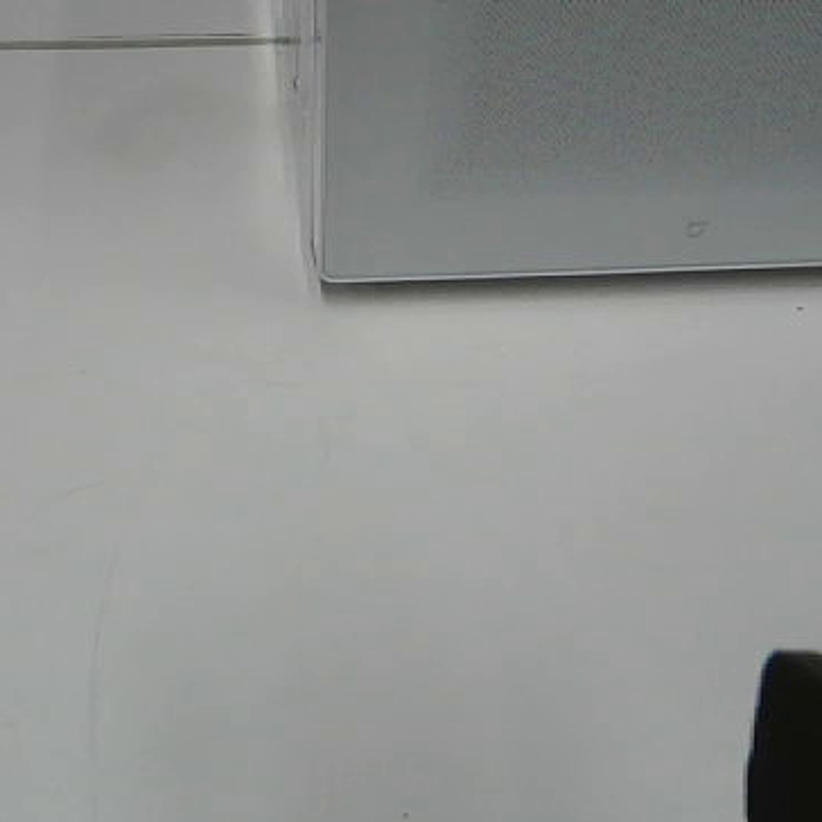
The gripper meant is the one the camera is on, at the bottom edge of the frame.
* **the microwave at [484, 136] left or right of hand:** right
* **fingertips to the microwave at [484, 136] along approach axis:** 41.3 cm
